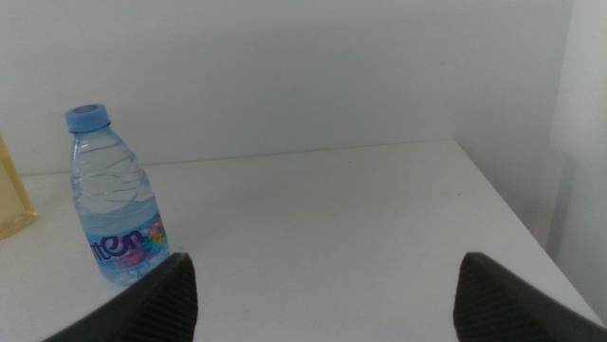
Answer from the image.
* **the bottle @ (115,199) lateral displacement:** Left: 16.6 cm
* **the bottle @ (115,199) depth value:** 36.6 cm
